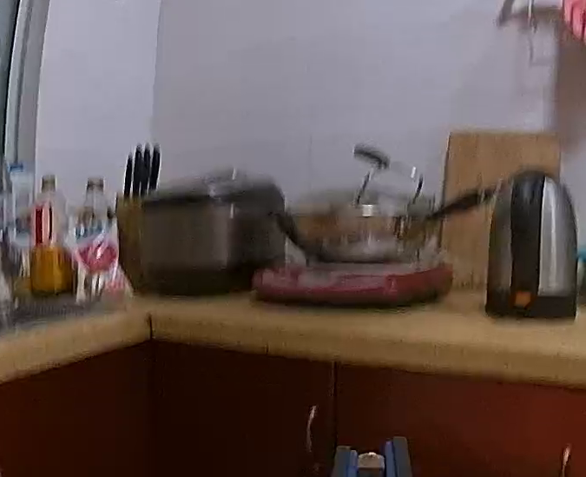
Can you tell how far the surface at <284, 81> is from the camera? A rough figure will do. Reply in plain English.
Answer:
In camera coordinates, the surface at <284, 81> has a depth of 143 centimetres.
From where this photo was taken, how far away is the surface at <312, 390>? A rough figure will do. Reply in plain English.
Answer:
The depth of the surface at <312, 390> is 75 centimetres.
Tell me how far into the scene the surface at <507, 228> sits, measured from the camera. A rough figure will do. Reply in plain English.
Answer:
From the viewpoint of this photo, the surface at <507, 228> is 74 centimetres away.
